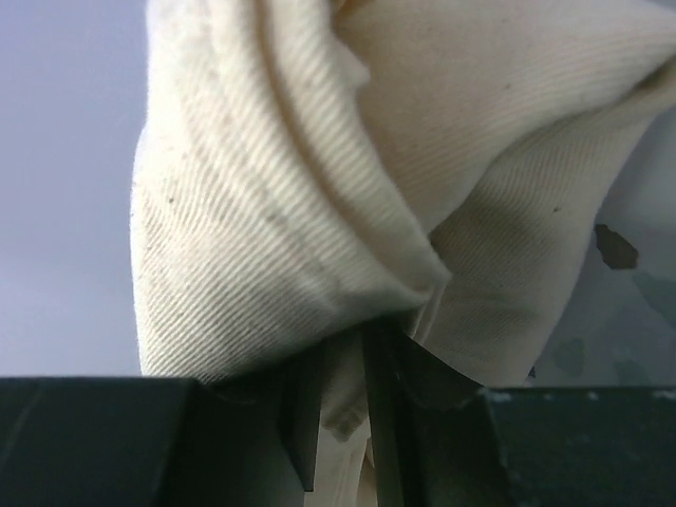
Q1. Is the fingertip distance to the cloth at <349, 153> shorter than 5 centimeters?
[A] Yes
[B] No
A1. B

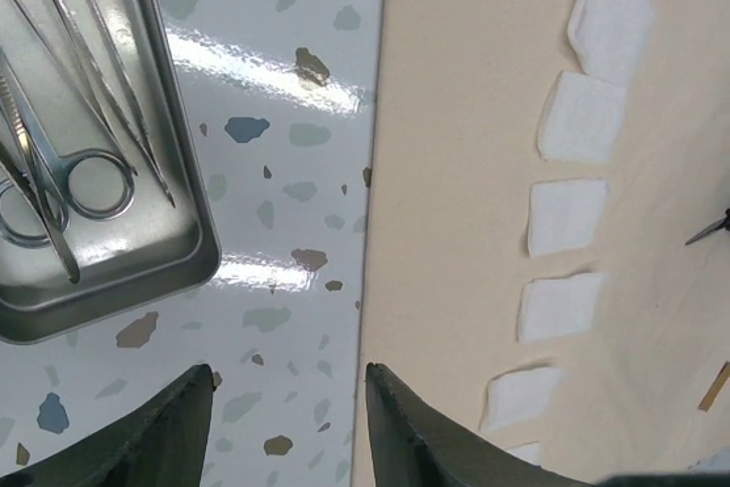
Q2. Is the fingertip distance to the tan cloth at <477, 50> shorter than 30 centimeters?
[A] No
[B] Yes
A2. B

